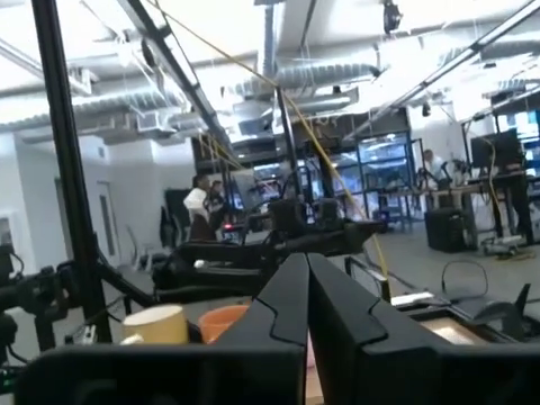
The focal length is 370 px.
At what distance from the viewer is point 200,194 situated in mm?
4950

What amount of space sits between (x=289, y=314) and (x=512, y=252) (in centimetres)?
504.1

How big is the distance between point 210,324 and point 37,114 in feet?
16.61

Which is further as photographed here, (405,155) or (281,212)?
(405,155)

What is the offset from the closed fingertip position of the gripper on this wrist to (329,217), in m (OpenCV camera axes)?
(0.110, 0.012, 0.645)

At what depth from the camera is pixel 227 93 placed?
211.51 inches

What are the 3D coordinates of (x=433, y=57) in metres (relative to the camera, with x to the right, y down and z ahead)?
(2.304, -2.031, 5.098)

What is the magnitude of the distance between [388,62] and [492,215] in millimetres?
2466

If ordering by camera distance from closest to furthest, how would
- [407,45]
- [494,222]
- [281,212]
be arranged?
[281,212] → [494,222] → [407,45]

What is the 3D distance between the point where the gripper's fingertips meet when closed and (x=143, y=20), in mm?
3667

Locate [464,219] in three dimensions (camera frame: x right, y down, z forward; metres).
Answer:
(2.458, 0.222, 4.570)

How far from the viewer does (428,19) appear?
447.7 cm

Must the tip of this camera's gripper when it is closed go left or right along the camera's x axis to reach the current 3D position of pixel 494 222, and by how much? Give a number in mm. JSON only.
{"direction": "right", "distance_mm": 2737}

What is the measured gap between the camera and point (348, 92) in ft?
18.95

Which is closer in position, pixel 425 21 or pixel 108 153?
pixel 425 21

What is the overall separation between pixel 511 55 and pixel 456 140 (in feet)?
4.72

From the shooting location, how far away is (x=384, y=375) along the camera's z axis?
0.05m

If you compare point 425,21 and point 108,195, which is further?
point 108,195

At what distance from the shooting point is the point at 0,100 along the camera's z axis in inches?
178.71

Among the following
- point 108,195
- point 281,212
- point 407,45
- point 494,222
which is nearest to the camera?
point 281,212

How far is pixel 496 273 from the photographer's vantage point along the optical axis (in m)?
3.61

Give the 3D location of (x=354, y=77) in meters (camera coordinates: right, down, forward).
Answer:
(1.226, -1.805, 5.259)

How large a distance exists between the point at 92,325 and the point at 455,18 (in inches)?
208.66

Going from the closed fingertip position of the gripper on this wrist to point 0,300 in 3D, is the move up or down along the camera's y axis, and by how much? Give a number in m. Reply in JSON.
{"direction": "down", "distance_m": 0.178}

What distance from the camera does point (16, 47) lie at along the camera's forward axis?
3.93 metres

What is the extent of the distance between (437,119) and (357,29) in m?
1.99

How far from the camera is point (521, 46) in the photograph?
520.3 cm
